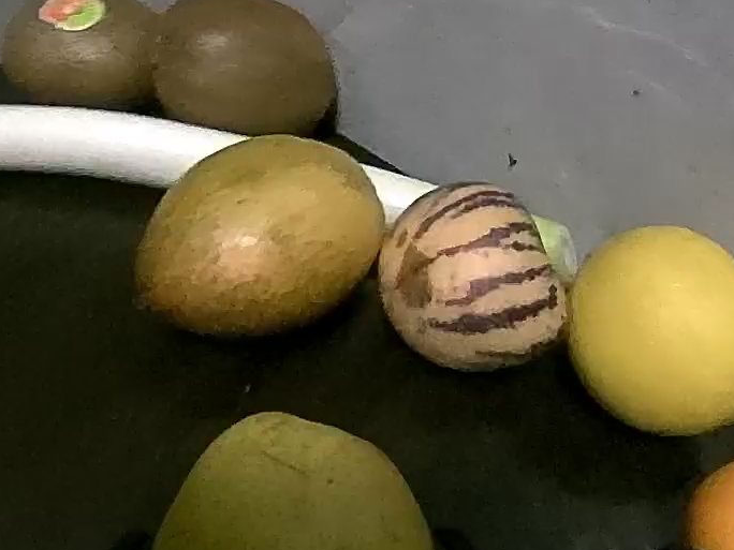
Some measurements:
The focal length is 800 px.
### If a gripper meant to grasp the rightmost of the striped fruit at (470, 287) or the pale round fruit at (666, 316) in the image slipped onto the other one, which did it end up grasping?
the striped fruit

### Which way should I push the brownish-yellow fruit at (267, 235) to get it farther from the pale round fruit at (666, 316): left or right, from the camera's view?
left

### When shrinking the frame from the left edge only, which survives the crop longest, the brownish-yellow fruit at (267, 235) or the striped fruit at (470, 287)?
the striped fruit

